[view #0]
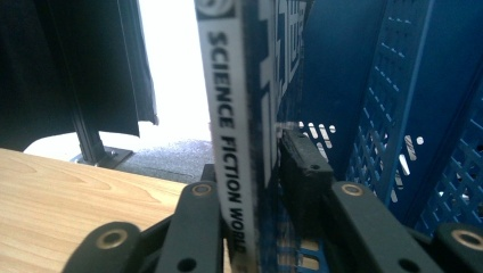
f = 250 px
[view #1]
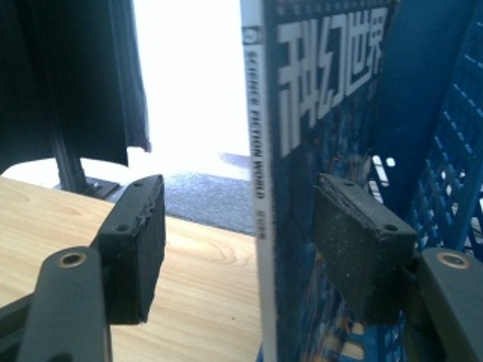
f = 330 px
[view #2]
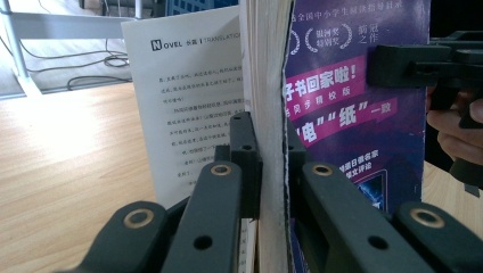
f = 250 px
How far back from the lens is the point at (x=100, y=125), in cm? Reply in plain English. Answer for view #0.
The photo places the point at (x=100, y=125) at a depth of 139.8 cm.

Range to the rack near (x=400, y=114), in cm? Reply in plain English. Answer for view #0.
The camera sees the rack near (x=400, y=114) at a depth of 13.6 cm.

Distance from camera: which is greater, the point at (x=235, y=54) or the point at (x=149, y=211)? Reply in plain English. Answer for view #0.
Comparing the point at (x=235, y=54) with the point at (x=149, y=211), the object at greater depth is the point at (x=149, y=211).

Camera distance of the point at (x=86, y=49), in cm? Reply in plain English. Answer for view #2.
The range from the camera to the point at (x=86, y=49) is 207.4 cm.

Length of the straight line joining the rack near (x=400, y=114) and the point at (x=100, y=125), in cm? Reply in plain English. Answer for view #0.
The distance from the rack near (x=400, y=114) to the point at (x=100, y=125) is 154.1 cm.

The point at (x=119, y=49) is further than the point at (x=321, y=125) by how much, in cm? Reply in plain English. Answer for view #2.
The depth offset of the point at (x=119, y=49) relative to the point at (x=321, y=125) is 206.5 cm.

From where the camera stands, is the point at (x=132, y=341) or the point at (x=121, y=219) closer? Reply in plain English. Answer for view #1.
Measured from the camera, the closer of the point at (x=132, y=341) and the point at (x=121, y=219) is the point at (x=121, y=219).

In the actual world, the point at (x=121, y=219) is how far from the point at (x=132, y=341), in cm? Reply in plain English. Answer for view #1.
Measured point to point, the point at (x=121, y=219) and the point at (x=132, y=341) are 24.6 cm apart.

